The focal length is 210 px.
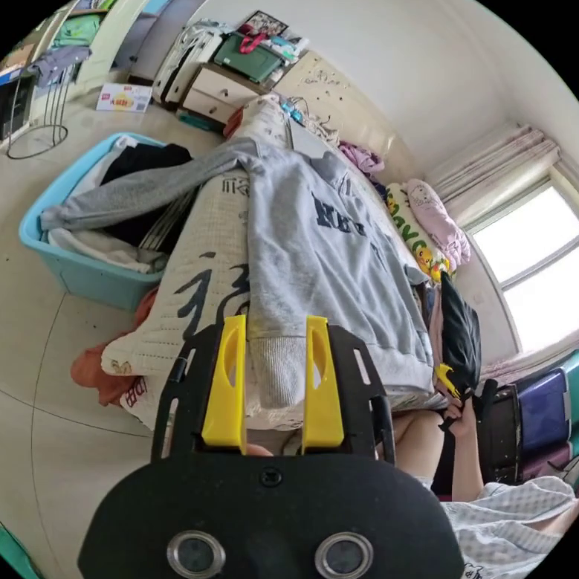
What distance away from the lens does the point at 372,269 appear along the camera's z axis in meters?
0.47

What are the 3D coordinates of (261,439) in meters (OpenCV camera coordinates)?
(-0.099, 0.544, 0.628)

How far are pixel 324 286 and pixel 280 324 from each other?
11.1cm

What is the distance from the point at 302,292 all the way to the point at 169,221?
1.314 ft

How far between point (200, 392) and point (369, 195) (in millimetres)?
1649

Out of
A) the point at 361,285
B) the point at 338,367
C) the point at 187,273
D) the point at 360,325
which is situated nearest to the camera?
the point at 338,367

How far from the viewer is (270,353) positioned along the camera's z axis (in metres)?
0.17

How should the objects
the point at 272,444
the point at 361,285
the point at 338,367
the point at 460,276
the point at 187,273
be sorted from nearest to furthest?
1. the point at 338,367
2. the point at 187,273
3. the point at 361,285
4. the point at 272,444
5. the point at 460,276

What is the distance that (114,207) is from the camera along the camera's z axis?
0.34 metres

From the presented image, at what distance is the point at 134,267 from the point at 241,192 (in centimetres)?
25.9

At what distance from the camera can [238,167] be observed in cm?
37.6

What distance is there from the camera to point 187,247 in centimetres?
24.0

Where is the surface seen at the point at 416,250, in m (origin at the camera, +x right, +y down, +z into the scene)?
(0.996, -0.322, 1.462)

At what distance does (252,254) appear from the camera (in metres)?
0.23

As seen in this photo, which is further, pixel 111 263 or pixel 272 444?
pixel 272 444

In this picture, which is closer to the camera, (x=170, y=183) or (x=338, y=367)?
(x=338, y=367)

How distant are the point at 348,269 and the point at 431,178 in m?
2.73

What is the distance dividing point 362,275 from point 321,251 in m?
0.12

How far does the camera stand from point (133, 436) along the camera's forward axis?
1.179ft

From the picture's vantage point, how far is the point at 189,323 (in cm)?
17.6

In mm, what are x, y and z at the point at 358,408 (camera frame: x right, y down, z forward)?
(26, 43, 66)

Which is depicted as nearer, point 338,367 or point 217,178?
point 338,367

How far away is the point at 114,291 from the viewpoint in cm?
39.1
